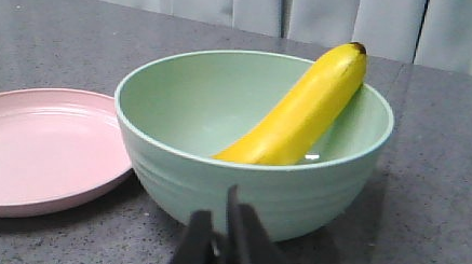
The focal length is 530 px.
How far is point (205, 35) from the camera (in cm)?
82.7
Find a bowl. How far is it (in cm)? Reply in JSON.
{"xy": [185, 105], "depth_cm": 46.4}
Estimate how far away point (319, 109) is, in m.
0.402
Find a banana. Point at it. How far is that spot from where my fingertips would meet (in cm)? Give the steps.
Where the fingertips would meet: at (227, 249), depth ≈ 11.7 cm
Banana: at (280, 138), depth ≈ 39.8 cm
Ahead = object depth − fingertip depth = 39.8 − 11.7 = 28.1 cm
Right of the fingertips ≈ 4.7 cm
Down from the fingertips ≈ -0.6 cm
Distance = √(ahead² + right² + down²) = √(28.1² + 4.7² + (-0.6)²) = 28.5 cm
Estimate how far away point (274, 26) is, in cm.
83.6
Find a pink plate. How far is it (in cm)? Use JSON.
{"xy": [24, 153], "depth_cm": 47.3}
